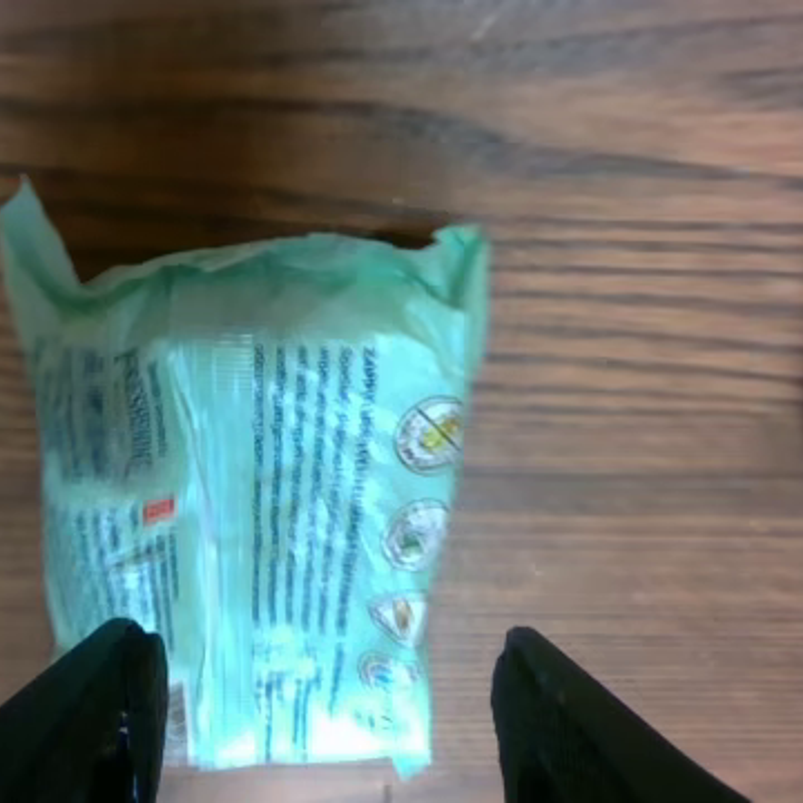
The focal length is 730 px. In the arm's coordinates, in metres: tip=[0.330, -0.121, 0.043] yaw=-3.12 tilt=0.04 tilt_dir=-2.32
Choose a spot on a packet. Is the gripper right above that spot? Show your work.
Packet: pixel (255, 369)
Where the gripper would land: (314, 556)
Gap right in the picture ~ -0.008 m
Gap up in the picture ~ 0.032 m
Picture right, in the arm's axes = (cos(yaw), sin(yaw)) = (cos(-3.12), sin(-3.12)) = (-1.000, -0.022)
Picture up, in the arm's axes = (-sin(yaw), cos(yaw)) = (0.022, -1.000)
Move = gap right * picture right + gap up * picture up = -0.008 * (-1.000, -0.022) + 0.032 * (0.022, -1.000) = (0.009, -0.032) m
Target = tip + move = (0.330, -0.121) + (0.009, -0.032) = (0.339, -0.153) m
Distance to move = sqrt(0.009**2 + (-0.032)**2) = 0.033 m
Lined up (within 0.02 m)? 0.033 >= 0.02, so no
